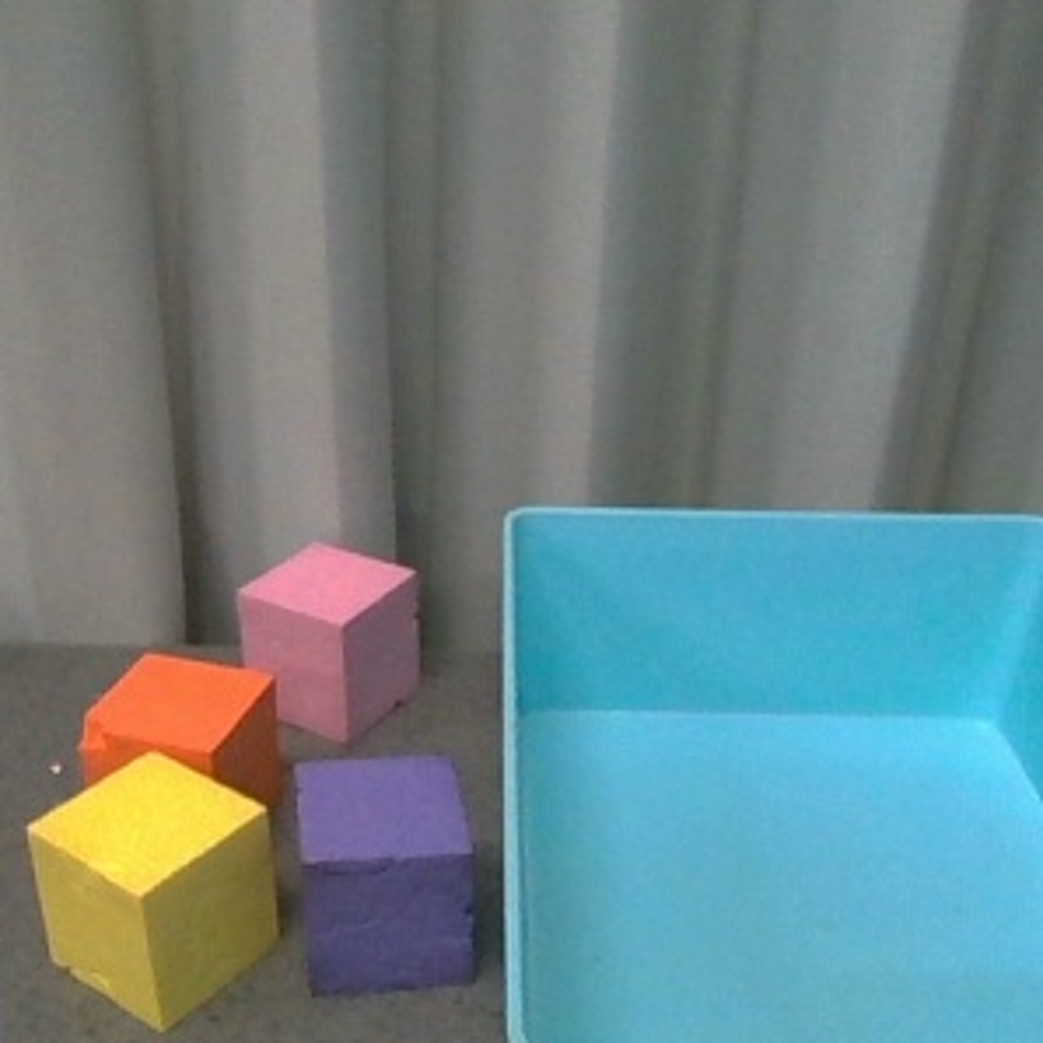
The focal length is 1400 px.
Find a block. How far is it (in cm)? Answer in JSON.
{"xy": [155, 866], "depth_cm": 45.4}
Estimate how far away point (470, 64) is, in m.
0.615
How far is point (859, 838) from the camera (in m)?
0.564
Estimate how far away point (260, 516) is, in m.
0.697
